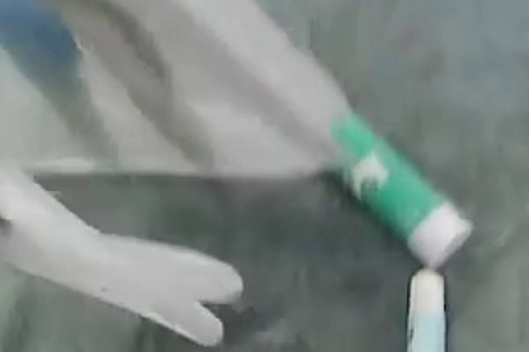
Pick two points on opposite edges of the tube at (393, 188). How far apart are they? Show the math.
Actual span ≈ 2.2 cm
Endpoints: (370, 213), (415, 167)
Span in pixels = √((415 - 370)² + (213 - 167)²) = 64 px
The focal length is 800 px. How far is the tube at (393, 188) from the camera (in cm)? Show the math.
Distance = focal length × actual span / span in pixels = 800 × 2.2 / 64 = 27.5 cm
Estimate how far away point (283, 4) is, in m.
0.323
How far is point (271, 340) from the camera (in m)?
0.263
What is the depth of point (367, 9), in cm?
32.3
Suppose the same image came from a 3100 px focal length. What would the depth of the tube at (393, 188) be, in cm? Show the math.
Distance = focal length × actual span / span in pixels = 3100 × 2.2 / 64 = 106.6 cm
